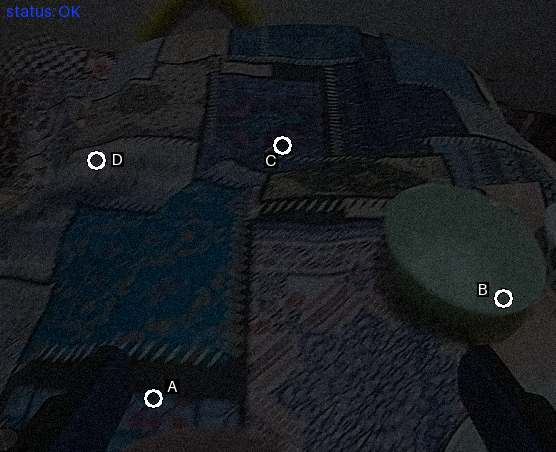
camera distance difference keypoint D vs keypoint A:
24.9 centimeters
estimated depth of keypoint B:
32.4 centimeters
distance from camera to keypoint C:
59.0 centimeters
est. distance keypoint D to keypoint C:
25.3 centimeters
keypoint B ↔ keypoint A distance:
28.6 centimeters
